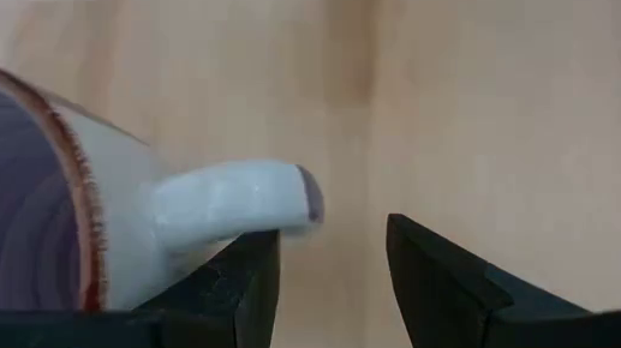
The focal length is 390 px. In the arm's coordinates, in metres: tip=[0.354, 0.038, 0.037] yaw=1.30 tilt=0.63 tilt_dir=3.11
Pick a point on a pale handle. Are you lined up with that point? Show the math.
Pale handle: at (234, 201)
Going straight down, the gripper lands at: (338, 228)
Error right in the image ~ -0.016 m
Error up in the image ~ 0.002 m
Image right, in the arm's axes = (cos(yaw), sin(yaw)) = (cos(1.30), sin(1.30)) = (0.267, 0.964)
Image up, in the arm's axes = (-sin(yaw), cos(yaw)) = (-0.964, 0.267)
Move = error right * image right + error up * image up = -0.016 * (0.267, 0.964) + 0.002 * (-0.964, 0.267) = (-0.006, -0.015) m
New position = tip + move = (0.354, 0.038) + (-0.006, -0.015) = (0.348, 0.023) m
Length of the move = sqrt((-0.006)**2 + (-0.015)**2) = 0.016 m
Lined up (within 0.02 m)? 0.016 < 0.02, so yes
